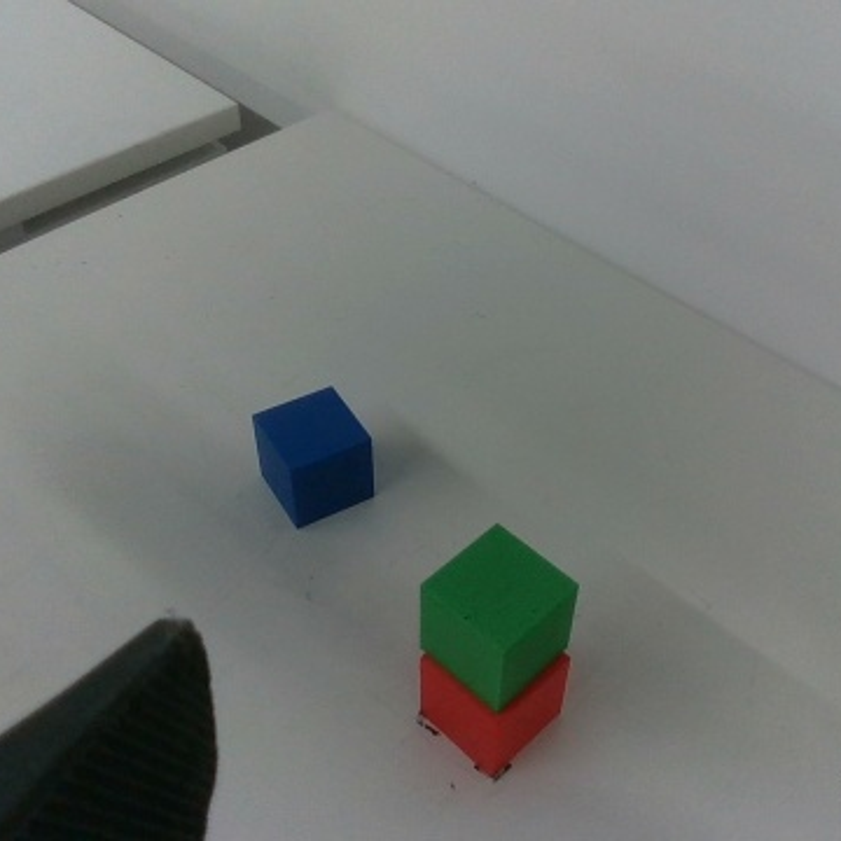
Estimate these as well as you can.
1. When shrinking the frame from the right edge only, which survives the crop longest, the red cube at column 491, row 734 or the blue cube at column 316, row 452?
The blue cube
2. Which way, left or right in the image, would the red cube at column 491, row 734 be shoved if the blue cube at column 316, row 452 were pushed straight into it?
Right
